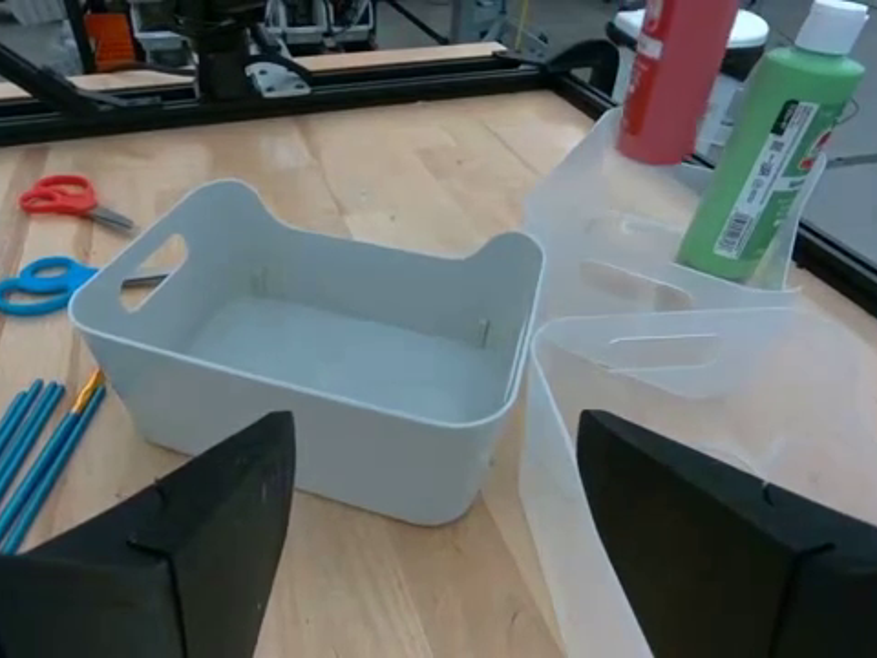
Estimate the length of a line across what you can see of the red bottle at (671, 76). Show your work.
Actual span ≈ 4.7 cm
Opposite edges: (633, 67), (711, 87)
Span in the image = √((711 - 633)² + (87 - 67)²) = 81 px
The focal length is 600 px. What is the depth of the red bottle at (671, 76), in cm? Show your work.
Distance from the camera = focal length · actual span / span in the image = 600 · 4.7 / 81 = 34.8 cm
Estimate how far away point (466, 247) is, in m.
0.43
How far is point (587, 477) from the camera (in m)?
0.10
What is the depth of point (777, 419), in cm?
31.3
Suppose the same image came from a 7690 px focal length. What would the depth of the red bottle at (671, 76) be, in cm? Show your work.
Distance from the camera = focal length · actual span / span in the image = 7690 · 4.7 / 81 = 446.2 cm
